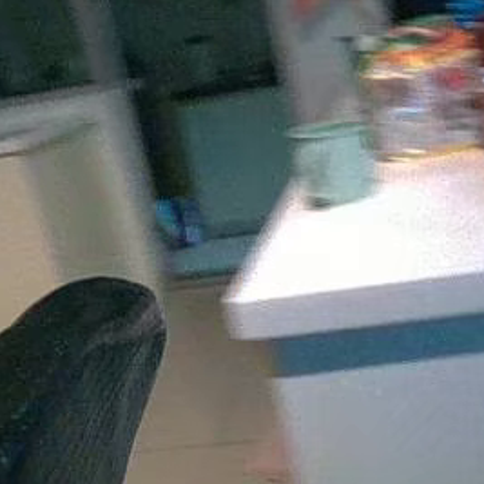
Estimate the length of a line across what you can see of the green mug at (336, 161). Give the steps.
Actual size ≈ 7.5 cm
Endpoints: (295, 170), (370, 155)
Size in pixels = √((370 − 295)² + (170 − 155)²) = 76 px
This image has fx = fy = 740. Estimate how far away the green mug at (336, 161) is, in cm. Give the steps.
Distance = focal length × actual size ÷ size in pixels = 740 × 7.5 ÷ 76 = 73.0 cm
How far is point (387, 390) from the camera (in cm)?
55.2
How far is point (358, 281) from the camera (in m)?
0.526
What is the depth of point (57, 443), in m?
0.069
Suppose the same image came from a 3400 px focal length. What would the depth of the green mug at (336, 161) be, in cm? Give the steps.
Distance = focal length × actual size ÷ size in pixels = 3400 × 7.5 ÷ 76 = 335.5 cm
